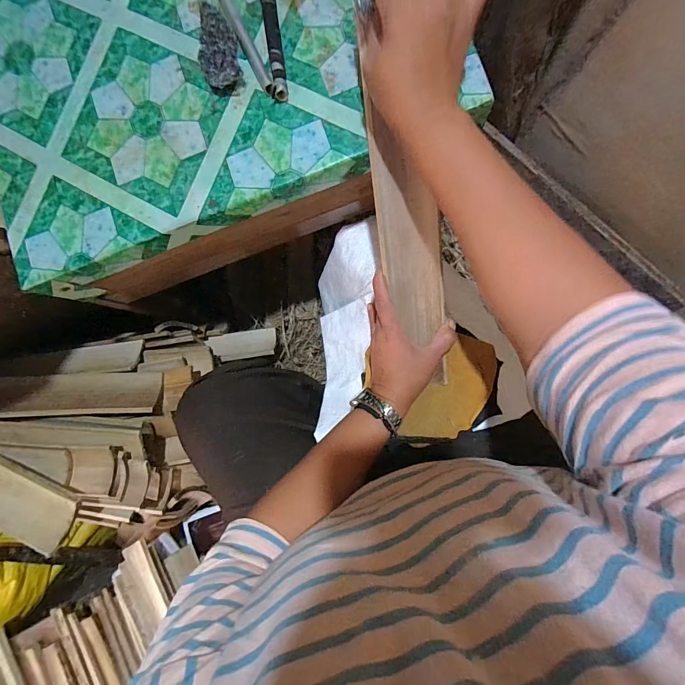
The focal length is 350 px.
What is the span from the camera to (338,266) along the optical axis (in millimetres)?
549

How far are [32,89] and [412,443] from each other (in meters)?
0.61

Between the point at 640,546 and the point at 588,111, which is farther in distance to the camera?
the point at 588,111

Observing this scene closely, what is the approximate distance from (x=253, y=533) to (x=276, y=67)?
18.19 inches

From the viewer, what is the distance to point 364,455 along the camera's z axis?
379 mm

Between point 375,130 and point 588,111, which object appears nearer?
point 375,130

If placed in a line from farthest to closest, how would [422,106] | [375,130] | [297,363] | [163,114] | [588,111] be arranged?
1. [297,363]
2. [588,111]
3. [163,114]
4. [375,130]
5. [422,106]

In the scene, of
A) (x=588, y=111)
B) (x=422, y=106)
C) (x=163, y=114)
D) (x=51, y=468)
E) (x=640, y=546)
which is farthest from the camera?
(x=588, y=111)

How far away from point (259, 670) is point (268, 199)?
38.9cm

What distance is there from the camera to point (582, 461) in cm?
22.1

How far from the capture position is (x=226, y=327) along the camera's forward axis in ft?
2.52

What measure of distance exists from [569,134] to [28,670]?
4.450 ft

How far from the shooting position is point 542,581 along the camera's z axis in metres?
0.17

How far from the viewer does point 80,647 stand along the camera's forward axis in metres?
0.60

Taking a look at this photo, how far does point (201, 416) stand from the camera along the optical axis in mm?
526

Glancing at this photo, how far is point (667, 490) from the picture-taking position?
0.17 metres

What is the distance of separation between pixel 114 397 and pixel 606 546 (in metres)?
0.63

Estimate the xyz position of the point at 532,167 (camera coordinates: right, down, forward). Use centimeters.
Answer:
(30.1, -28.0, 57.1)

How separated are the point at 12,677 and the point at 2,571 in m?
0.20

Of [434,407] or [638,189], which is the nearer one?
[434,407]

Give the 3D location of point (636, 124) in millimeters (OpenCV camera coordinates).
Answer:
(396, -296, 488)

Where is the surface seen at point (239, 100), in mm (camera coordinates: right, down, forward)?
(-112, -262, 378)

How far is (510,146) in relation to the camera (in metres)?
0.57
